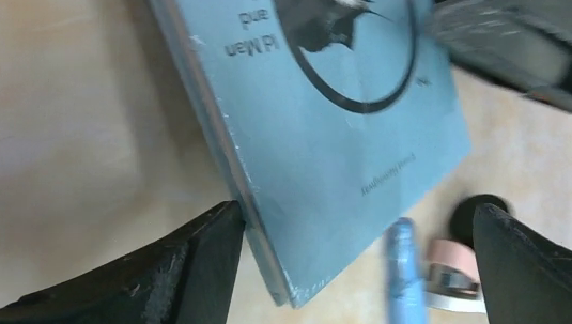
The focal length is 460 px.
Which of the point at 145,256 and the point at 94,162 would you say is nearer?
the point at 145,256

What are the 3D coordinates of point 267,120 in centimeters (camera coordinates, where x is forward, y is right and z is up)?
(15.7, -0.5, 1.4)

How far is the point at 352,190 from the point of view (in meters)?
0.179

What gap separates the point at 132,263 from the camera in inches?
3.97

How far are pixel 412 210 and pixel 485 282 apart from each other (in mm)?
152

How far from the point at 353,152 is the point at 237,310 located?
0.080 meters

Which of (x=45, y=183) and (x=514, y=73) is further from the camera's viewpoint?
(x=514, y=73)

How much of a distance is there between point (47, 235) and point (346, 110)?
0.353 ft

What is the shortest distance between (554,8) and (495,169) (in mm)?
206

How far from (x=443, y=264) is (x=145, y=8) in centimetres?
21.9

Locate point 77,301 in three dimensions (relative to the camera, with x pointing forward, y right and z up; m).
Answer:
(0.079, -0.033, -0.022)

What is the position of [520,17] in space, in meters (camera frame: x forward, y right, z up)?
(0.175, 0.095, 0.059)

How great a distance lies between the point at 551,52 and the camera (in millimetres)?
179

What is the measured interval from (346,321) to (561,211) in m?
0.374

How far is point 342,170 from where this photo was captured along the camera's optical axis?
0.580 feet

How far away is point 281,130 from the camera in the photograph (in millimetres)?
160

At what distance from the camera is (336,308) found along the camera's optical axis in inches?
9.19

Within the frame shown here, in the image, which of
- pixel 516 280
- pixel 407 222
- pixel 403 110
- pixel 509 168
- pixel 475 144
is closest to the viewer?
pixel 516 280

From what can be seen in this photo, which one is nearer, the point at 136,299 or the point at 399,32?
the point at 136,299

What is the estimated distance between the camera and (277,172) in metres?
0.157

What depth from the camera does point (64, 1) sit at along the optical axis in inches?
5.72

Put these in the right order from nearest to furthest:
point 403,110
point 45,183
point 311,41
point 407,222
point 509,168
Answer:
point 45,183 < point 311,41 < point 403,110 < point 407,222 < point 509,168

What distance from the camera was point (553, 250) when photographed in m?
0.094
